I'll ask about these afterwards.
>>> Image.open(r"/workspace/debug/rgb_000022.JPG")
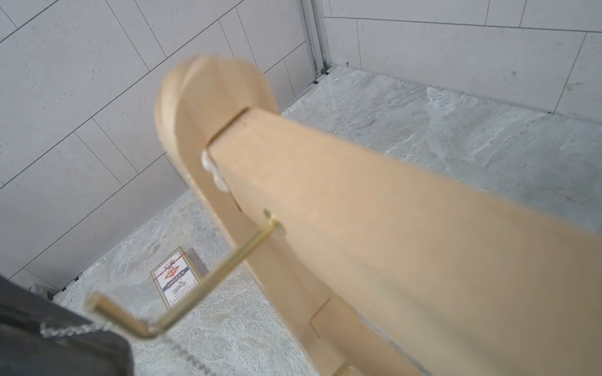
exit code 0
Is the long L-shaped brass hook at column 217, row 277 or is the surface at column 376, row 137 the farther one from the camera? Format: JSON {"result": "surface at column 376, row 137"}
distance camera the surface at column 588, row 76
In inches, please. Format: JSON {"result_in": 16}
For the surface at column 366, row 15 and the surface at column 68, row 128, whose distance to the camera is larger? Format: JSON {"result": "surface at column 366, row 15"}
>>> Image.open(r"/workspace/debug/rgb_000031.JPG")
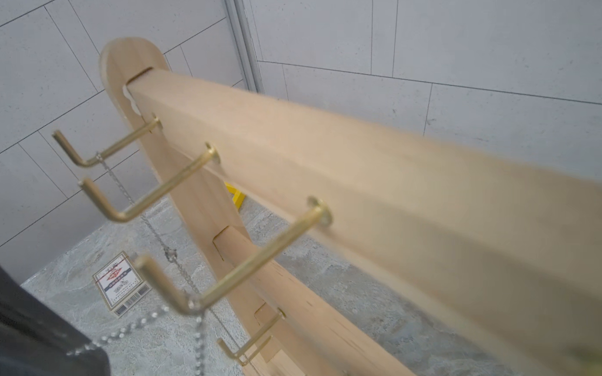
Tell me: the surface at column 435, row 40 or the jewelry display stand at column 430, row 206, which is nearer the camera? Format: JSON {"result": "jewelry display stand at column 430, row 206"}
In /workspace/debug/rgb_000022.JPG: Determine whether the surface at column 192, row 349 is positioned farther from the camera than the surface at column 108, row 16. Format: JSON {"result": false}
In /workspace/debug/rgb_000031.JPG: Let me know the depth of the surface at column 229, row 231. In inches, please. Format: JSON {"result_in": 7}
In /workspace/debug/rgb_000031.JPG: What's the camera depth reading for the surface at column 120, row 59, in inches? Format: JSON {"result_in": 4}
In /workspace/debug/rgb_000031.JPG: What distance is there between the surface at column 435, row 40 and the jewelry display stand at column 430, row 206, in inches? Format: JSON {"result_in": 18}
